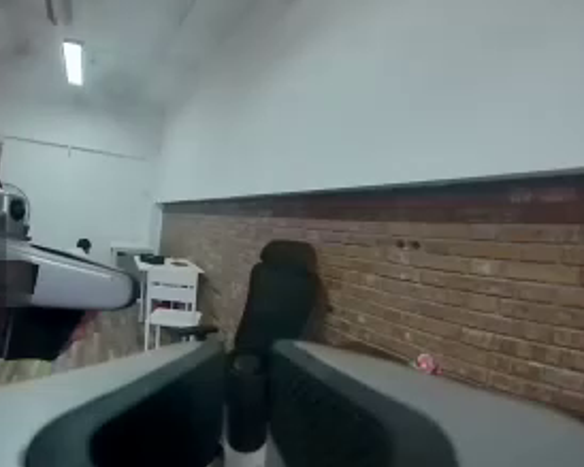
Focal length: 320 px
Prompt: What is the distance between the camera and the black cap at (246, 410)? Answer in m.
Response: 0.105 m

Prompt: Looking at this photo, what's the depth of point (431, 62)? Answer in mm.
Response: 1057 mm

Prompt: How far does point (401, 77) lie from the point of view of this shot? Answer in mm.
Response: 1169 mm

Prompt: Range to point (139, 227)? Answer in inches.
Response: 188.3 in

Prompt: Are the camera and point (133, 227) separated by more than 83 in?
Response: yep

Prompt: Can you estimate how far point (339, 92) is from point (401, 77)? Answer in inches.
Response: 14.5 in

